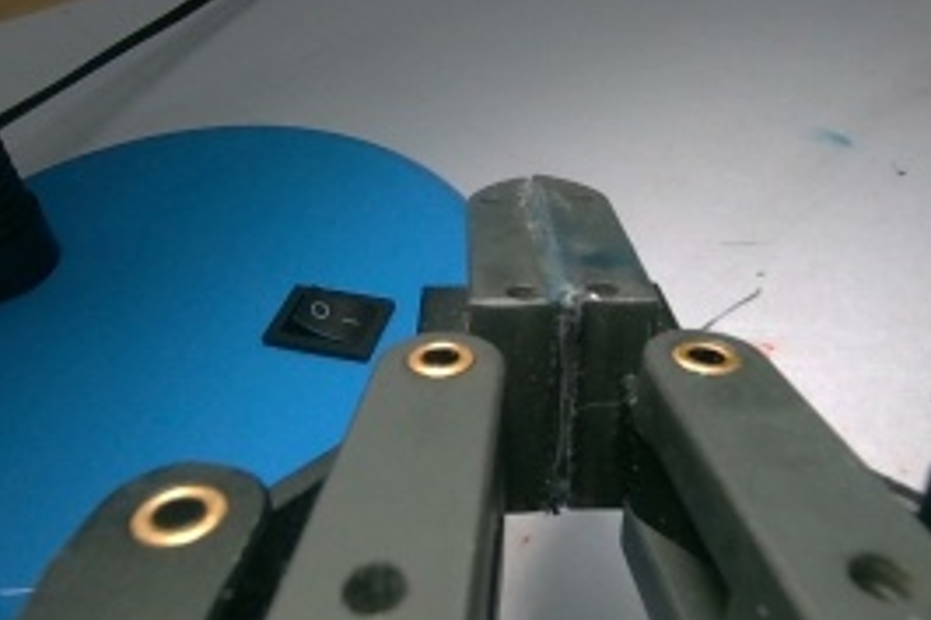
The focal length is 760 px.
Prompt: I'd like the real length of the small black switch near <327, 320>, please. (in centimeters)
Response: 2.0 centimeters

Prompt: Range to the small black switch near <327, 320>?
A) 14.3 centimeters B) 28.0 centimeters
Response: A

